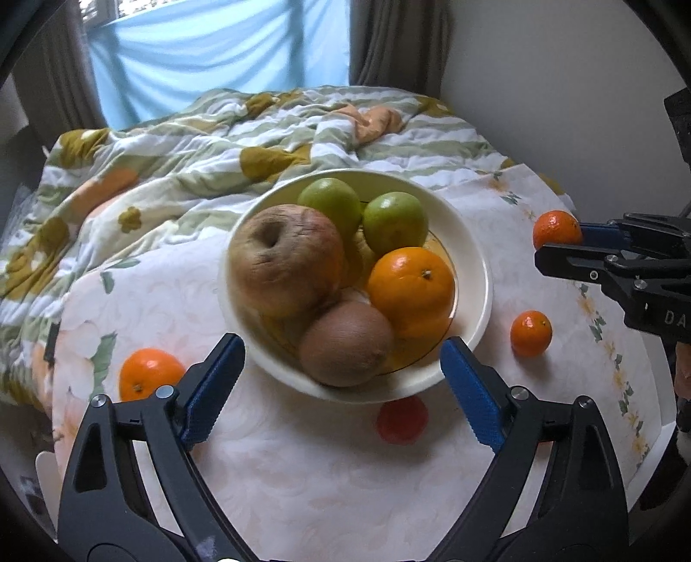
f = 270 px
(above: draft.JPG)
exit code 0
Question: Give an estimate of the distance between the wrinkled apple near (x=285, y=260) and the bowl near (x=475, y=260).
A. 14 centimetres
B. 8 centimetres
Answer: A. 14 centimetres

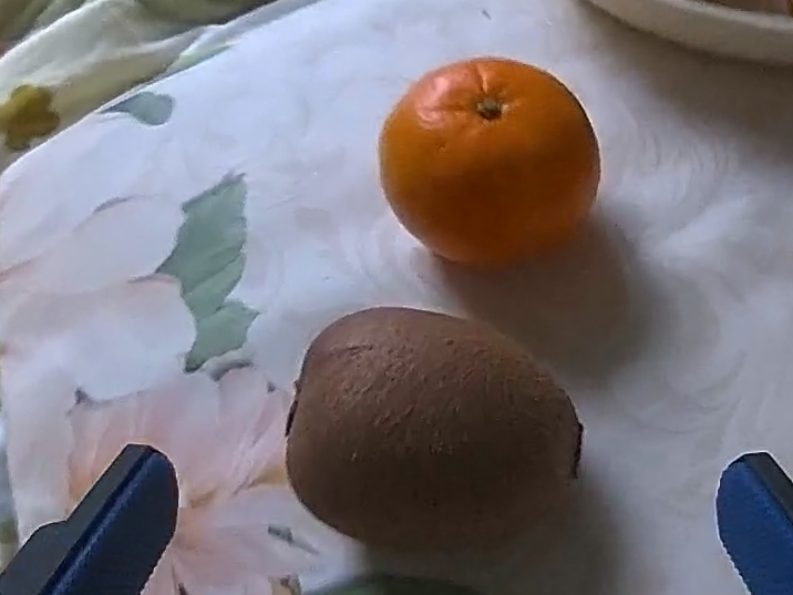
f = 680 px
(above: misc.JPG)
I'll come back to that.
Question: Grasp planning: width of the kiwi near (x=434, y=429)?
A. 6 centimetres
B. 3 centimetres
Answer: A. 6 centimetres

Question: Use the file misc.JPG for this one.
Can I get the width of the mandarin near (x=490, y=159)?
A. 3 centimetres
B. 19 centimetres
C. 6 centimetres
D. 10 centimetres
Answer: C. 6 centimetres

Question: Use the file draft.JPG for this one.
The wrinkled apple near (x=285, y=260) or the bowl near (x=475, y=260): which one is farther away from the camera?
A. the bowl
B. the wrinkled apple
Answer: A. the bowl

